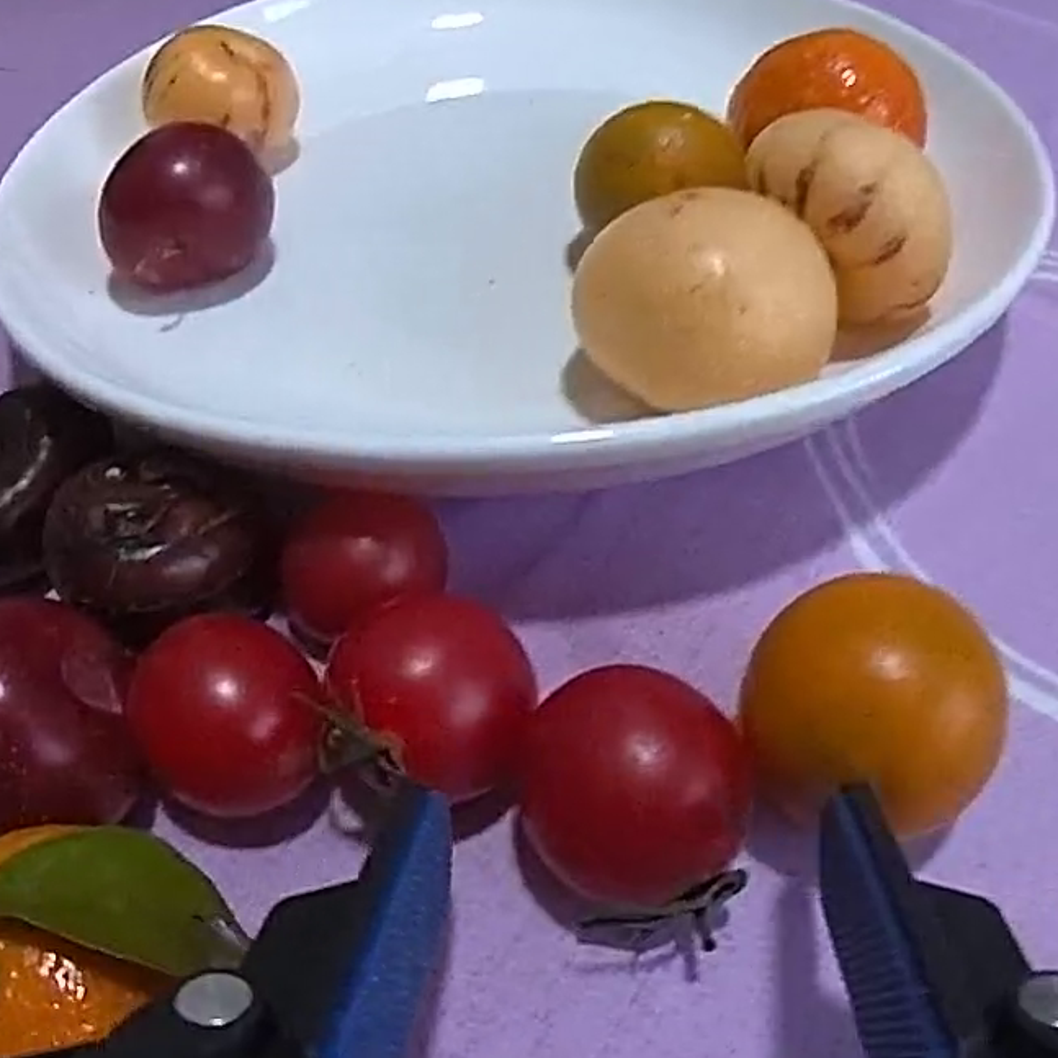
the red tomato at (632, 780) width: 3cm
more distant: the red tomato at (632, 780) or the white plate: The white plate
